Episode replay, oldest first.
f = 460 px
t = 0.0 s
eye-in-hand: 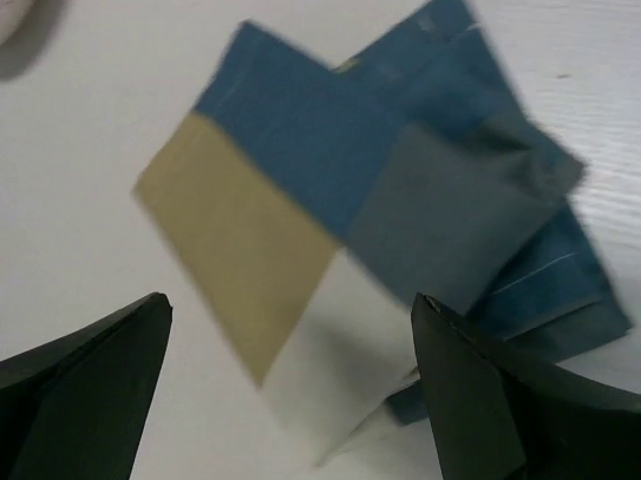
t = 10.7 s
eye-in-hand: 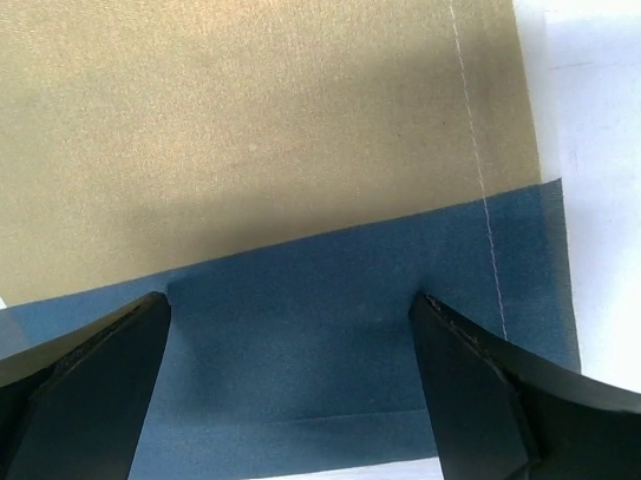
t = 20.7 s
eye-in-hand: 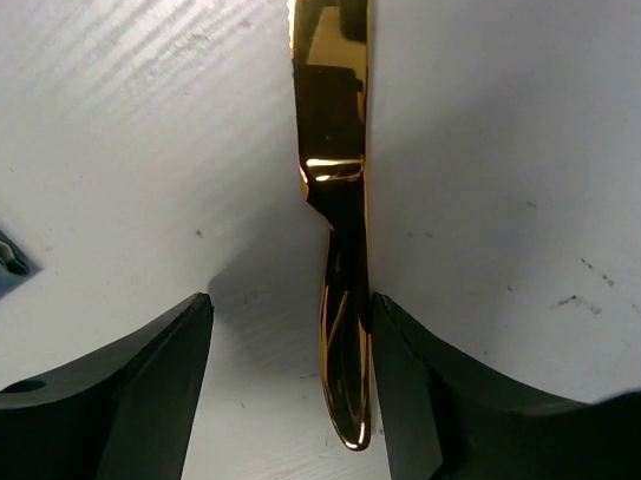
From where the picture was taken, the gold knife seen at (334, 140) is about twelve centimetres away.
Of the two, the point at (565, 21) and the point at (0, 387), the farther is the point at (0, 387).
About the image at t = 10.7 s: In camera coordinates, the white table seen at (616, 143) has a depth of twelve centimetres.
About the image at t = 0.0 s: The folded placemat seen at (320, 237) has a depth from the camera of twenty-four centimetres.
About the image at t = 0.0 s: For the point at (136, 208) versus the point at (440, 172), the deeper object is the point at (136, 208).
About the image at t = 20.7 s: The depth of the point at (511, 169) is twelve centimetres.
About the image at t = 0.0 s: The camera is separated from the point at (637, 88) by twenty centimetres.
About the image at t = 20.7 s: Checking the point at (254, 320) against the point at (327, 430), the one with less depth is the point at (254, 320).
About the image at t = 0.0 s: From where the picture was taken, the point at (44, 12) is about forty centimetres away.
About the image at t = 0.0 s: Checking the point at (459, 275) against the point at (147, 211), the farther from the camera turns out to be the point at (147, 211).
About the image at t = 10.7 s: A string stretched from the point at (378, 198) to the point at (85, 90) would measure nine centimetres.
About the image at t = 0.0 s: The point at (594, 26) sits twenty-one centimetres from the camera.
